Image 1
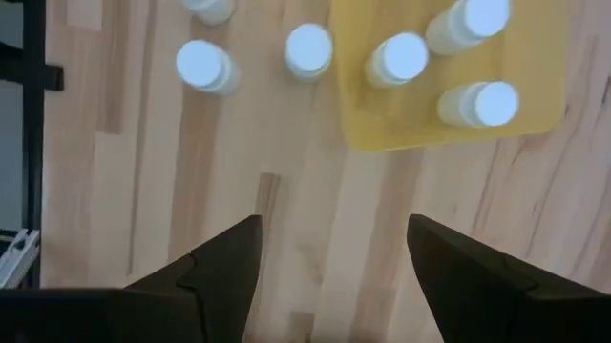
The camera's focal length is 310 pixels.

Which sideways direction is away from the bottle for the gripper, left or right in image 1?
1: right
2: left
1: right
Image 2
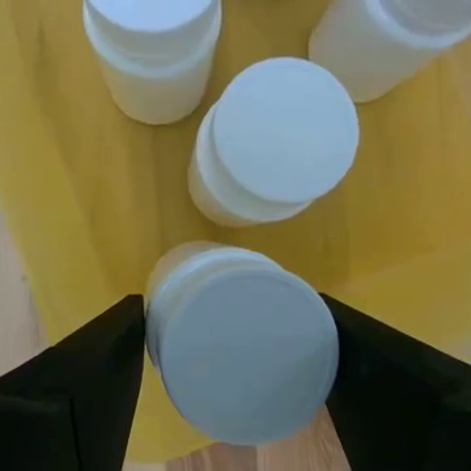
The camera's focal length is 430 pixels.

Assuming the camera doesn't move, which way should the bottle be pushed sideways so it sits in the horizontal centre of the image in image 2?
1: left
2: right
1: left
